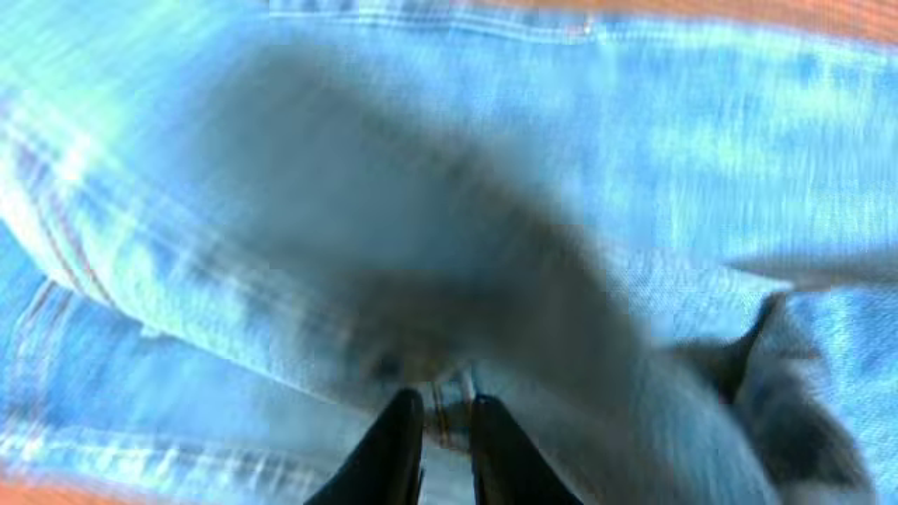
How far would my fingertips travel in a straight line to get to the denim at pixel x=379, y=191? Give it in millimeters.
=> 75mm
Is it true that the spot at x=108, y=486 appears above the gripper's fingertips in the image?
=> no
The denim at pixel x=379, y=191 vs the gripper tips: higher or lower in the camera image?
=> higher
